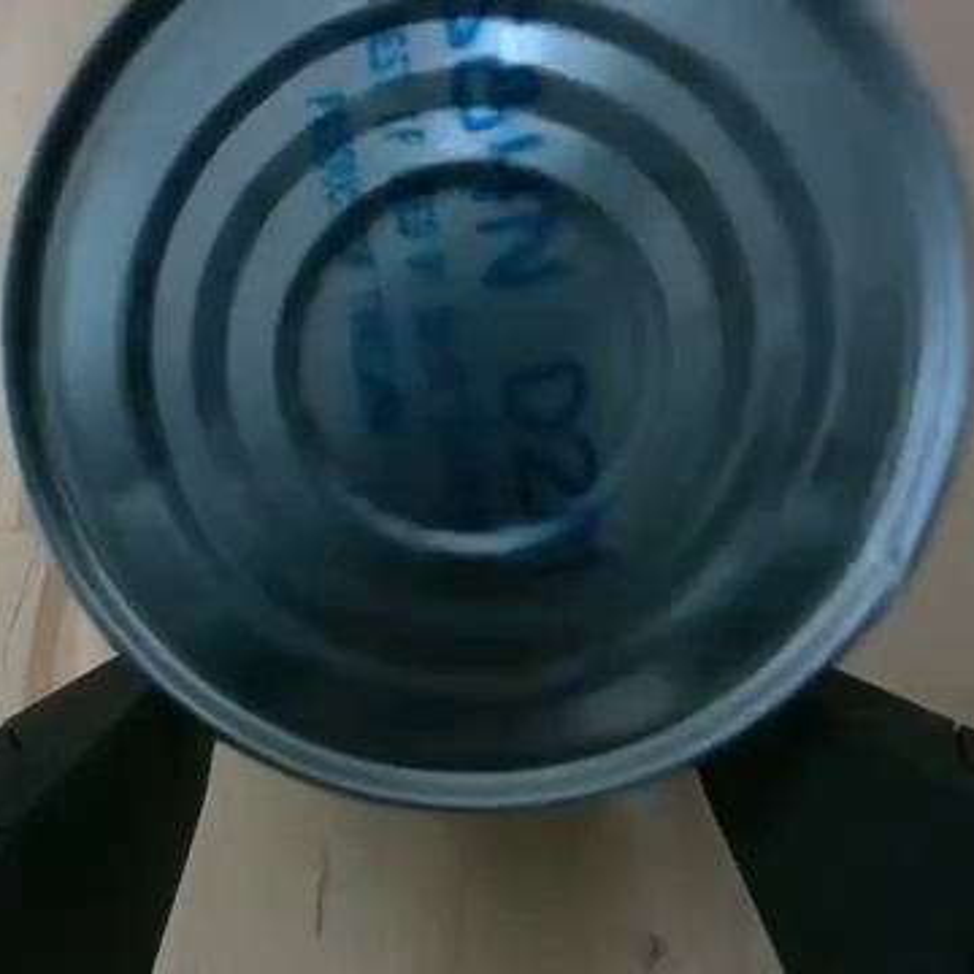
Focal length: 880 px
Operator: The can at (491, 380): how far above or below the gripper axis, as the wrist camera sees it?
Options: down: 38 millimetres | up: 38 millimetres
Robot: up: 38 millimetres
